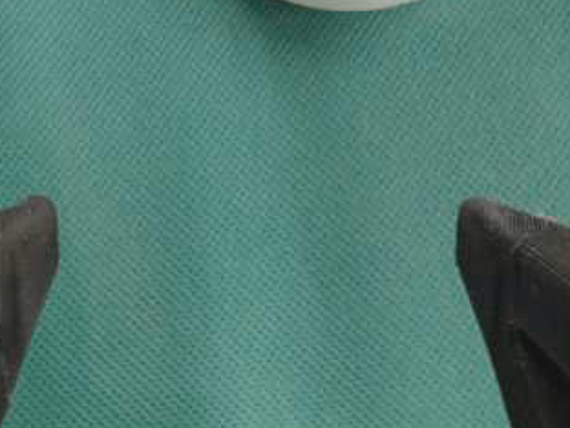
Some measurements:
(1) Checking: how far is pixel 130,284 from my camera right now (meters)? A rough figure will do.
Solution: Close to 0.22 m.
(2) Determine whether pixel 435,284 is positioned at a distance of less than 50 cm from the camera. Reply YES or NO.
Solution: YES
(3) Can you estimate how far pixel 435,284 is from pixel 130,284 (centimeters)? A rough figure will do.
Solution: My estimate is 6 cm.
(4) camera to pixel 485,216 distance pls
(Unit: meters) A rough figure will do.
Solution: Around 0.15 m.
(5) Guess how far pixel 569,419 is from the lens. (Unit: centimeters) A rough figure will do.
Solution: Estimated at 14 cm.
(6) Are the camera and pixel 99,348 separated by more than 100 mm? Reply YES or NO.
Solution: YES
